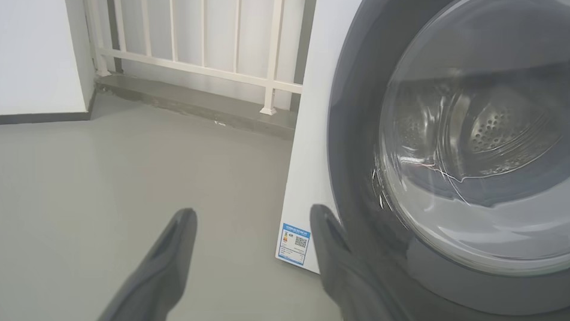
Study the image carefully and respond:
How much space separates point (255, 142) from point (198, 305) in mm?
938

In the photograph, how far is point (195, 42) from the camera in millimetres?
1541

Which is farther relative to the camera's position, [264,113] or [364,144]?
[264,113]

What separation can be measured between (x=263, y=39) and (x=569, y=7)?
121.7cm

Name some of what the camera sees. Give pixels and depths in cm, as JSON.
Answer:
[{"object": "blue label sticker", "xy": [294, 243], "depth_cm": 69.4}, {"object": "door", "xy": [477, 162], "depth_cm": 53.9}, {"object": "white railing", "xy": [202, 18], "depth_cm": 147.5}]

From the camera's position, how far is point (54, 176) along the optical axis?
963mm

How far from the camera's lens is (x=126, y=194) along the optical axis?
0.929 meters

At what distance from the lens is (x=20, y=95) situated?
130.2cm

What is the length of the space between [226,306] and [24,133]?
1.304 meters

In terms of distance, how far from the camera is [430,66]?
0.496m

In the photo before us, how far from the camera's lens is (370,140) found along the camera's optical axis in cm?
52.7

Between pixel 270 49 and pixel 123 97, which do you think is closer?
pixel 270 49

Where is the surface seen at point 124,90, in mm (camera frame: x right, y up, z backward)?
(-929, 407, -1672)

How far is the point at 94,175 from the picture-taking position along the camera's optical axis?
1008 mm

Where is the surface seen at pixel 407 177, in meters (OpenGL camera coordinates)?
(0.228, -0.033, -0.565)

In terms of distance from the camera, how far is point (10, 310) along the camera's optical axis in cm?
52.4

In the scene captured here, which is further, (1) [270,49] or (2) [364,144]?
(1) [270,49]

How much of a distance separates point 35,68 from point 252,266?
1399 millimetres
